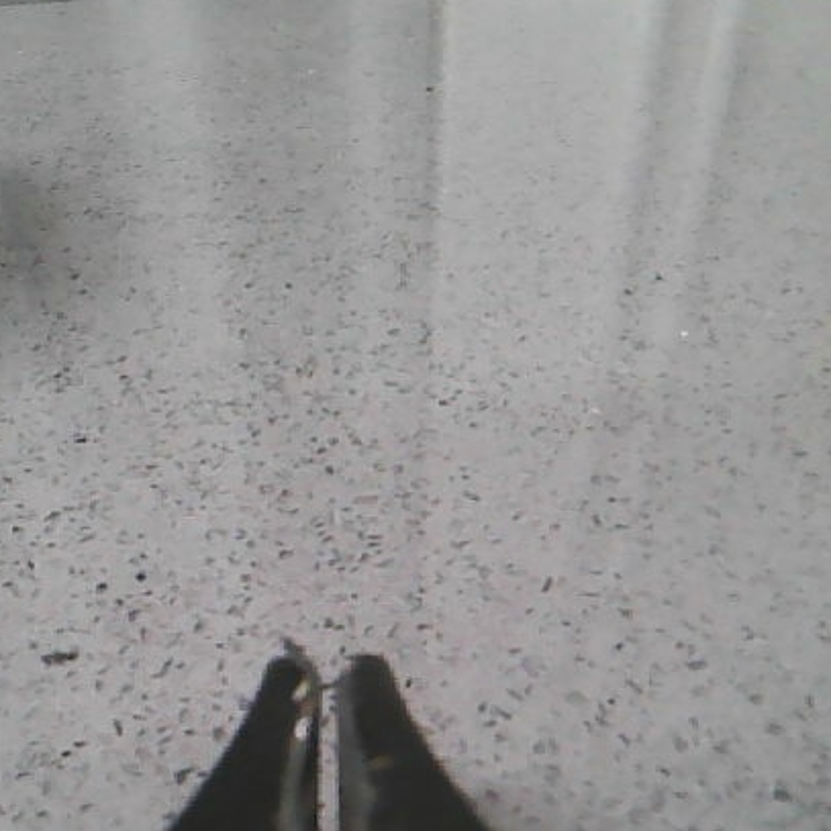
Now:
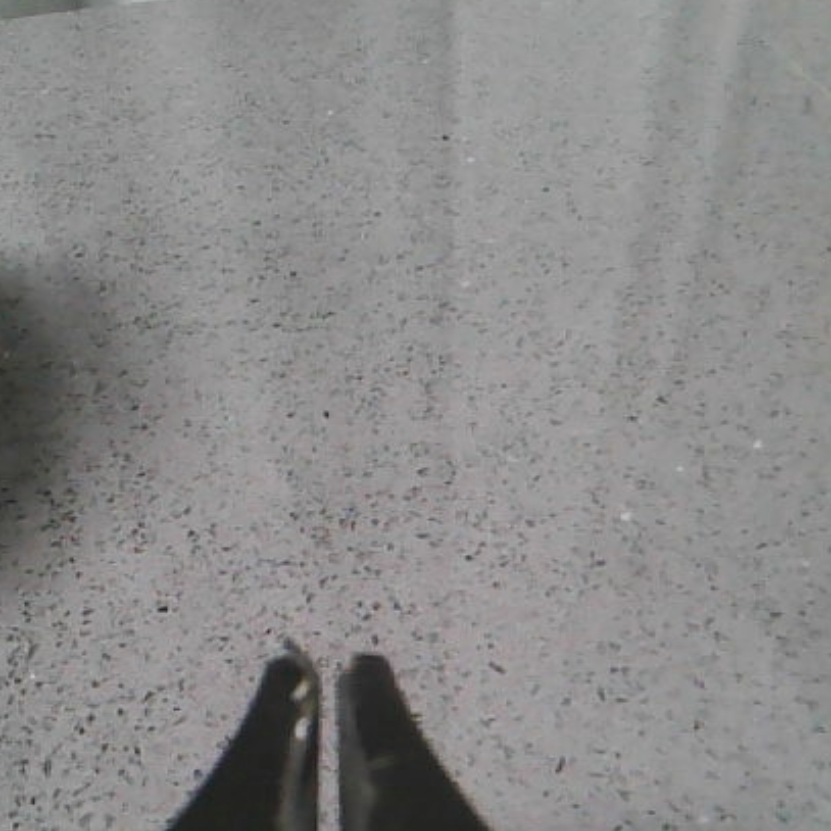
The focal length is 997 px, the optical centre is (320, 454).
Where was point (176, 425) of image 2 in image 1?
[119, 291]
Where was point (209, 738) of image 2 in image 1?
[119, 553]
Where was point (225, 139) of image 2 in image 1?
[201, 87]
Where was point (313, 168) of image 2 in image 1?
[290, 108]
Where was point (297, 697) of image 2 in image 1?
on the gripper
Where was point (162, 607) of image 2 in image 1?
[80, 438]
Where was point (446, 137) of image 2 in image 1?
[429, 89]
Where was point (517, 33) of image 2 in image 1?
[504, 23]
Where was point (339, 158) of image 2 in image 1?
[319, 101]
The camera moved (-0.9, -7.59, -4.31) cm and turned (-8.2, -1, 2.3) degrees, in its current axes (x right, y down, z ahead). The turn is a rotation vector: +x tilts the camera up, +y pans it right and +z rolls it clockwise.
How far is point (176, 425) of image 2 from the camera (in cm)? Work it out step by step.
In image 1: (119, 291)
Lens distortion: small
With the camera's turn undone = (119, 291) rotated by (8.2, 1, -2.3) degrees = (121, 149)
Parallax in y = 149 - 425 = -276 px
Pixels from centre = 149 - 454 = -305 px
Depth = (focal length * move down - pixels from centre * move ahead) / parallax = (997 * (-7.59) - (-305) * (-4.31)) / (-276) = (-7567.23 - 1314.55) / (-276) = -8881.78 / (-276) = 32.2 cm
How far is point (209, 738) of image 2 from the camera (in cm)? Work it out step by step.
In image 1: (119, 553)
Lens distortion: small
With the camera's turn undone = (119, 553) rotated by (8.2, 1, -2.3) degrees = (139, 417)
Parallax in y = 417 - 738 = -321 px
Pixels from centre = 417 - 454 = -37 px
Depth = (focal length * move down - pixels from centre * move ahead) / parallax = (997 * (-7.59) - (-37) * (-4.31)) / (-321) = (-7567.23 - 159.47) / (-321) = -7726.7 / (-321) = 24.1 cm
